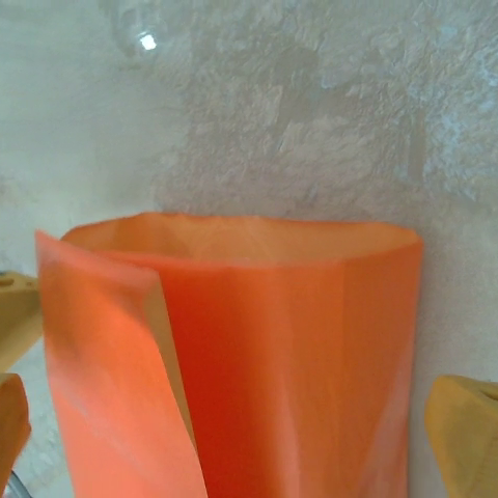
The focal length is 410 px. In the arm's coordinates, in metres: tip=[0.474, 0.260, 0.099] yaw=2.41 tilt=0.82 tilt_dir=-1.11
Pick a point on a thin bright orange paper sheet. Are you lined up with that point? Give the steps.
Thin bright orange paper sheet: at (247, 341)
Where the gripper would land if it went straight down: (386, 306)
Gap right in the picture ≈ -0.001 m
Gap up in the picture ≈ 0.010 m, after correcting for the viewing angle (in raw pixels, the point is below the landing spot)
Picture right, in the arm's axes = (cos(yaw), sin(yaw)) = (cos(2.41), sin(2.41)) = (-0.744, 0.668)
Picture up, in the arm's axes = (-sin(yaw), cos(yaw)) = (-0.668, -0.744)
Move = gap right * picture right + gap up * picture up = -0.001 * (-0.744, 0.668) + 0.010 * (-0.668, -0.744) = (-0.006, -0.008) m
New position = tip + move = (0.474, 0.260) + (-0.006, -0.008) = (0.468, 0.252) m
Distance to move = sqrt((-0.006)^2 + (-0.008)^2) = 0.010 m
Lined up (within 0.02 m)? 0.010 < 0.02, so yes
